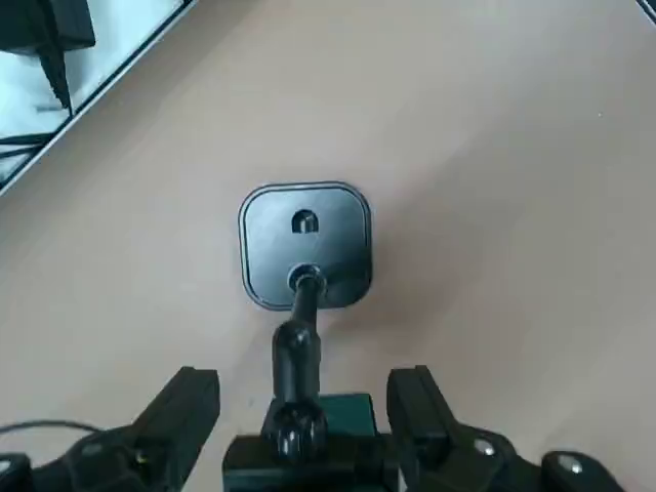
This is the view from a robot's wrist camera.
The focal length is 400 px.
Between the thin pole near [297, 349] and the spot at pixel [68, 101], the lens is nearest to the thin pole near [297, 349].
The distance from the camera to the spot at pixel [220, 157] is fifteen inches.
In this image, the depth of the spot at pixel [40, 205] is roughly fifteen inches.
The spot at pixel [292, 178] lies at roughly fifteen inches from the camera.
